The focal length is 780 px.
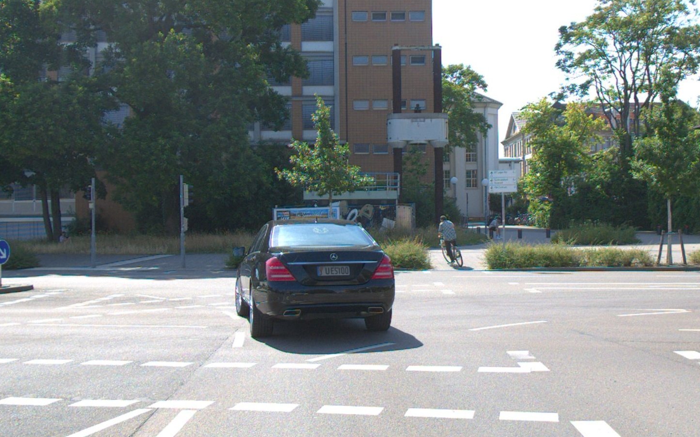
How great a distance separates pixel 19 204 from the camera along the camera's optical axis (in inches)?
2187

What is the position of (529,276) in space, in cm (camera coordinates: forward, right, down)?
(2349, 544, 166)

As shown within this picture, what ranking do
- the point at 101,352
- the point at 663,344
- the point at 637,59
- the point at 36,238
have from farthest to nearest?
1. the point at 637,59
2. the point at 36,238
3. the point at 101,352
4. the point at 663,344

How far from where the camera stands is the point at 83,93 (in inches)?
1494

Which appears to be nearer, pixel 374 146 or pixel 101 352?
pixel 101 352

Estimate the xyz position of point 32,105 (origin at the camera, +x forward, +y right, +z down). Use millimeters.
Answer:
(36998, -14517, -4951)

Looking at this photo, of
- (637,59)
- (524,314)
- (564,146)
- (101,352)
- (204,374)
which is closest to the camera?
(204,374)

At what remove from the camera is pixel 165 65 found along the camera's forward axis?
38.9 meters

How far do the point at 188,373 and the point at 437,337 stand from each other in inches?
131

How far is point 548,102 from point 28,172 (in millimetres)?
41076

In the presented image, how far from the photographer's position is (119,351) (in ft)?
31.4

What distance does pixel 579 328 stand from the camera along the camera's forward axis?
1041 cm

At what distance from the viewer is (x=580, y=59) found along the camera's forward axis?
185 feet

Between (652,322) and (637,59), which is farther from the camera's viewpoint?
(637,59)

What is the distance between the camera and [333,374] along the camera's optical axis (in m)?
7.70

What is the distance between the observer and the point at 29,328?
12.2m

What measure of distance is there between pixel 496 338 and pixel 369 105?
5847 centimetres

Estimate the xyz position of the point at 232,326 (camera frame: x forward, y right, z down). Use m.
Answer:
(12.03, -1.77, 1.55)

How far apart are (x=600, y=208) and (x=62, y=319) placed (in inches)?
1958

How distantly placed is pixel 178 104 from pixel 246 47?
4.73m

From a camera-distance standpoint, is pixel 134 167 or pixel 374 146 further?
pixel 374 146

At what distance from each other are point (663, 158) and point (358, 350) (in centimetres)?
1995

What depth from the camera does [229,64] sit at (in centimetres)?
4433
